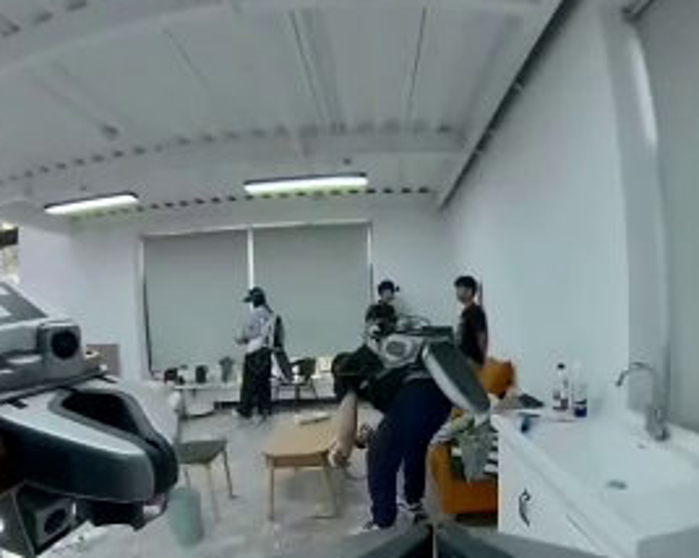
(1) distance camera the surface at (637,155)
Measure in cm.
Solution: Roughly 128.1 cm.
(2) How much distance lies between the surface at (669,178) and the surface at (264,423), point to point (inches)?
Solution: Roughly 162.5 in in a straight line.
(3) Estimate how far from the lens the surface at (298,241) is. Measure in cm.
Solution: Close to 471.5 cm.
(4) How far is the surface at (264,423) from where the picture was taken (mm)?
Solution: Approximately 4122 mm.
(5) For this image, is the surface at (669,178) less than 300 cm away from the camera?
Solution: yep
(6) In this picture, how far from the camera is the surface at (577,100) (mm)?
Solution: Approximately 1611 mm.
